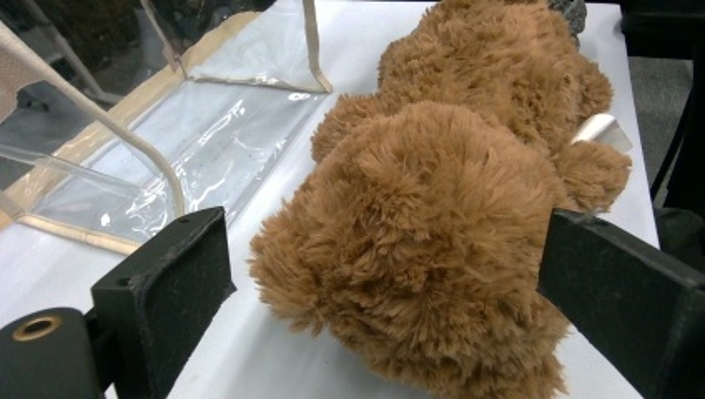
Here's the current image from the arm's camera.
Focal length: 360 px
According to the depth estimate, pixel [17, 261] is 296 millimeters from the camera.
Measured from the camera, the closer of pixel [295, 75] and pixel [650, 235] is pixel [650, 235].
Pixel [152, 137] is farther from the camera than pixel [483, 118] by 223 millimeters.
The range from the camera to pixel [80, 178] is 357 millimeters.
